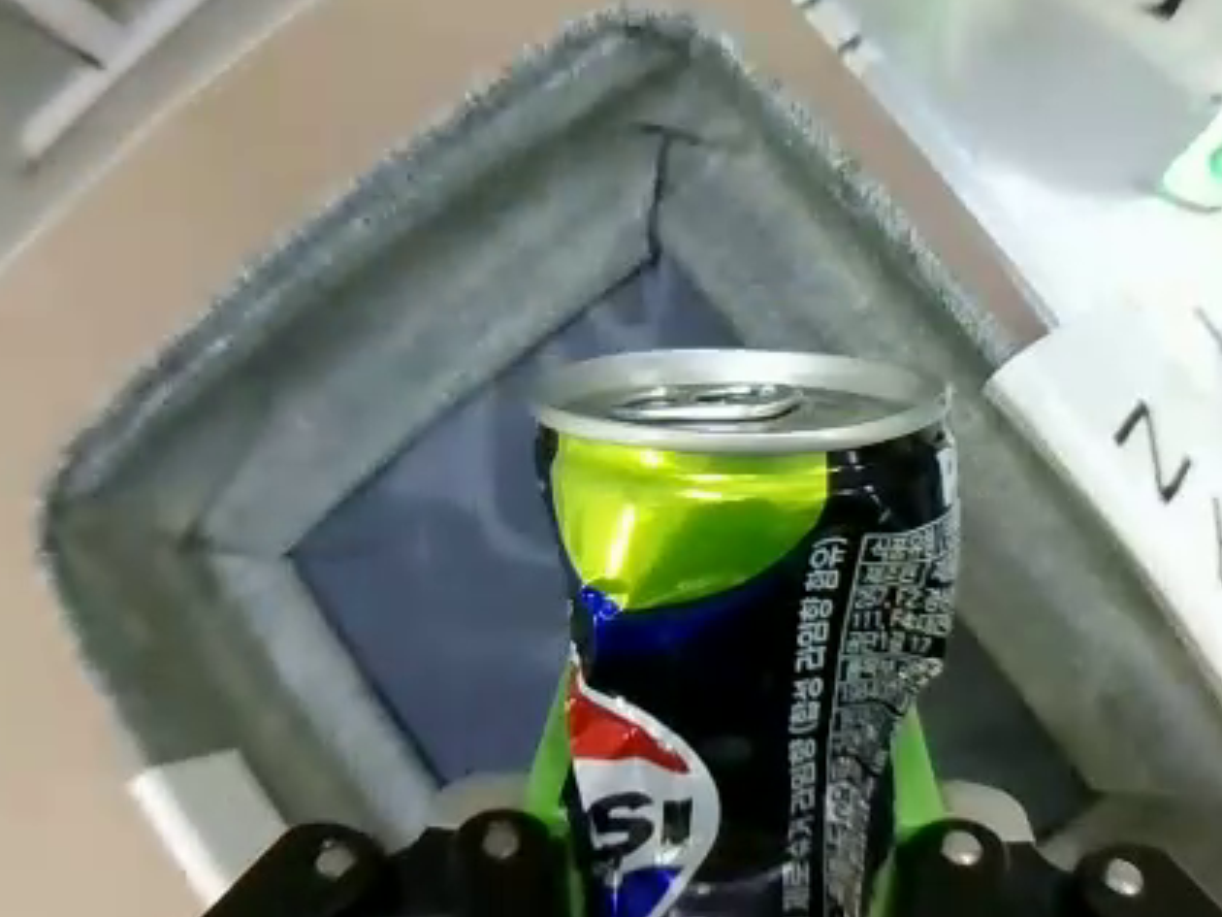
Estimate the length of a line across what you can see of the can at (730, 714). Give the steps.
True size: about 4.0 cm
Edge pixels: (560, 714), (912, 714)
Apparent size = 912 - 560 = 352 px
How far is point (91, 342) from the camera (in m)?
0.352
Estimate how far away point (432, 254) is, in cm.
26.5
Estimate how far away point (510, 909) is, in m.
0.096
